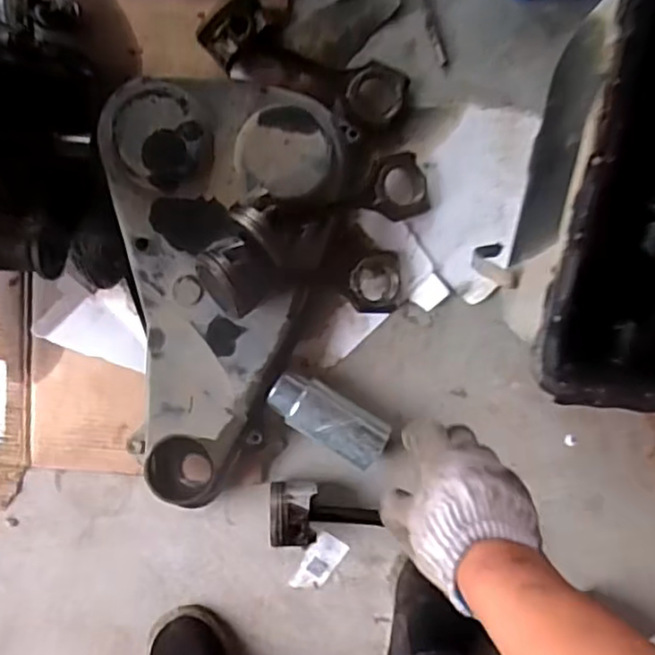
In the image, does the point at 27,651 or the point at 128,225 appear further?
the point at 27,651

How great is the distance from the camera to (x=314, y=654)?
0.775m

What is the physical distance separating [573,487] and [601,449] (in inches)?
2.07

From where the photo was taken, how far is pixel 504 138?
0.678 metres

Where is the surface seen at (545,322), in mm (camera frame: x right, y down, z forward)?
(179, -4, 532)

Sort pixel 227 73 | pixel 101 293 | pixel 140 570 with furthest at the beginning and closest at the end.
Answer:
1. pixel 140 570
2. pixel 101 293
3. pixel 227 73

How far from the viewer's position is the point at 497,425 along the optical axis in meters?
0.721

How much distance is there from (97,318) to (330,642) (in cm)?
46.3

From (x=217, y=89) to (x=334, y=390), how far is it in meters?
0.334

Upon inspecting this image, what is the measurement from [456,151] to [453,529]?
422mm

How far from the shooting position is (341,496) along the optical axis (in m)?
0.732

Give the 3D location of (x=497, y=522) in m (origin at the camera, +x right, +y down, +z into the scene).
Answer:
(0.109, 0.125, 0.416)

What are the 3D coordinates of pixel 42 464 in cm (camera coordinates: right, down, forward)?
(-32.6, 15.7, 74.2)

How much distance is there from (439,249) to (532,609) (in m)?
0.427

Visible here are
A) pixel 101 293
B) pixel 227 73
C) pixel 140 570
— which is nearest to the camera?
pixel 227 73

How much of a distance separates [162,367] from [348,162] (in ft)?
0.936

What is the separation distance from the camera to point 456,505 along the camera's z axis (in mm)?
427

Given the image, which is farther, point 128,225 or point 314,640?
point 314,640

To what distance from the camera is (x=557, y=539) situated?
724 mm

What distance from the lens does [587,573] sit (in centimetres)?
72.5

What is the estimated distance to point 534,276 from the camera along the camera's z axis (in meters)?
0.585

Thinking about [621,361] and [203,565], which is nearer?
[621,361]

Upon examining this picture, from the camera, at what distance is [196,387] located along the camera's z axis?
26.60 inches
